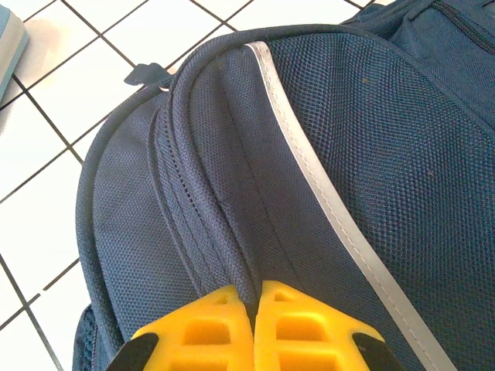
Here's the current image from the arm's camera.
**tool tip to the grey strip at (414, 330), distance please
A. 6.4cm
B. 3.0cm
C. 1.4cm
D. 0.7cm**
A. 6.4cm

